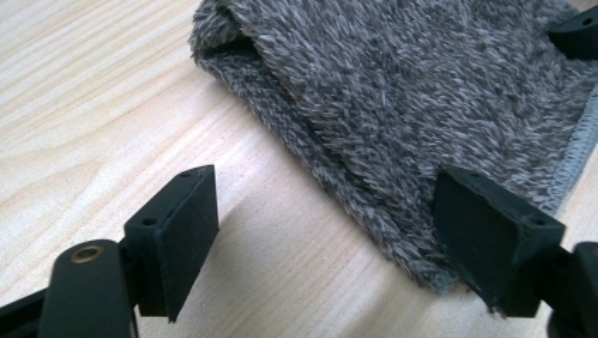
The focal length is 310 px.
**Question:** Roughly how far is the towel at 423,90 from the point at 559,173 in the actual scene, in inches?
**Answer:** 1.9 inches.

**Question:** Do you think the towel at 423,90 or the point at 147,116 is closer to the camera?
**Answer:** The towel at 423,90.

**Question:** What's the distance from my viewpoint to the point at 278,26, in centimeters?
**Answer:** 9.5 centimeters.

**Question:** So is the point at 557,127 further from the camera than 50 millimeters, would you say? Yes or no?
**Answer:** Yes.

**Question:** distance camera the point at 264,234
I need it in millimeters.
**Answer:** 103 millimeters.

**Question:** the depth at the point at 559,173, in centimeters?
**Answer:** 9.4 centimeters.

